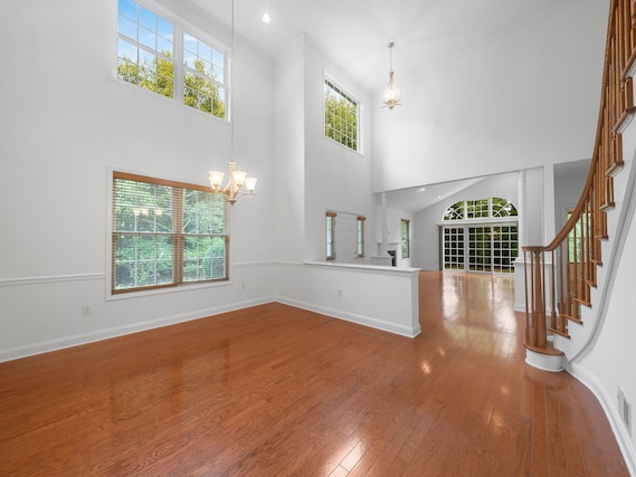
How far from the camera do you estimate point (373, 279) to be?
12.4 ft

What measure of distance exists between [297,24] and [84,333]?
5.73 m

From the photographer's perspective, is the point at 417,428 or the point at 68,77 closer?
the point at 417,428

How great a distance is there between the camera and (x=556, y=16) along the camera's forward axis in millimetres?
4388

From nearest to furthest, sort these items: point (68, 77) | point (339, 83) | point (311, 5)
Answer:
point (68, 77) → point (311, 5) → point (339, 83)

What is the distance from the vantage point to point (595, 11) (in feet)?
13.4

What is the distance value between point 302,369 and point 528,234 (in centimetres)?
470

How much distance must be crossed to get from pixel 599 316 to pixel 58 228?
5.21 meters

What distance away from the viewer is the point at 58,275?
300 centimetres

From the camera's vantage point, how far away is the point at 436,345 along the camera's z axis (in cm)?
310

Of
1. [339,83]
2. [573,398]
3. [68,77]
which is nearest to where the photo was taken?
[573,398]

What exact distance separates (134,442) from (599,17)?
7.59 metres

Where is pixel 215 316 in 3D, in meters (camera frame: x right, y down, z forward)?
(-1.69, 1.29, 4.28)

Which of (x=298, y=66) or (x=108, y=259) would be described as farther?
(x=298, y=66)

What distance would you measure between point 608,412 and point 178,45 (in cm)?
646

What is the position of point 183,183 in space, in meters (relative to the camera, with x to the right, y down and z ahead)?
(-2.08, -0.84, 4.04)

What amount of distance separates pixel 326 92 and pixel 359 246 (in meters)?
3.61

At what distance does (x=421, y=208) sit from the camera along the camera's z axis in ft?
34.5

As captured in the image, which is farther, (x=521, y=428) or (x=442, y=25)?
(x=442, y=25)

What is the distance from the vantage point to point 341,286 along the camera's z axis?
4.24 m

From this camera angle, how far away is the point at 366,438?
5.41 feet

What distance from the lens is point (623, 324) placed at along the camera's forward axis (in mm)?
1615

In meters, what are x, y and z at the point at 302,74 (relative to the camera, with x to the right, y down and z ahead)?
(-0.30, -3.11, 4.96)
